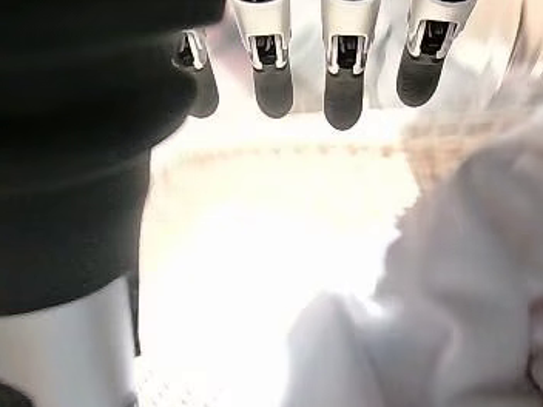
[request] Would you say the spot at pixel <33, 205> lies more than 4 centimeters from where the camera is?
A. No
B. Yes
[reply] B
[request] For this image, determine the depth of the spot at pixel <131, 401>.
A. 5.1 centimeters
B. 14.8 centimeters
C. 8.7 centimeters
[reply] C
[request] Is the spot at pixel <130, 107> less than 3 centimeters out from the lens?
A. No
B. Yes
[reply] A
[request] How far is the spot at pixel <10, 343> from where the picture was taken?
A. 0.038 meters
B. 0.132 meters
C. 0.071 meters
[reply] C
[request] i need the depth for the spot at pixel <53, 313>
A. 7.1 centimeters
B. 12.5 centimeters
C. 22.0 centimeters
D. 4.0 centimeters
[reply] A
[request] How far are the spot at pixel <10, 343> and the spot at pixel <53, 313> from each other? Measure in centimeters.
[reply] 0.8 centimeters
